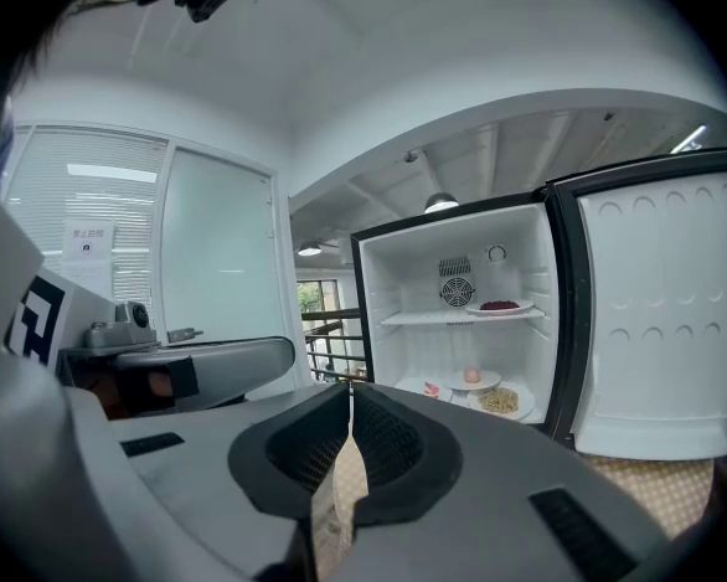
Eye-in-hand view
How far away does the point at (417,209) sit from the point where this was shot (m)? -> approximately 4.492 m
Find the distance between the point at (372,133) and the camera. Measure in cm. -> approximately 120.2 cm
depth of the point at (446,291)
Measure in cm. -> approximately 52.1 cm
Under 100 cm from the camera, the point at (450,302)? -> yes
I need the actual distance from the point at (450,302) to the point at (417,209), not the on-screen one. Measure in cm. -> approximately 464.5 cm
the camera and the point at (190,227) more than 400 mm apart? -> yes
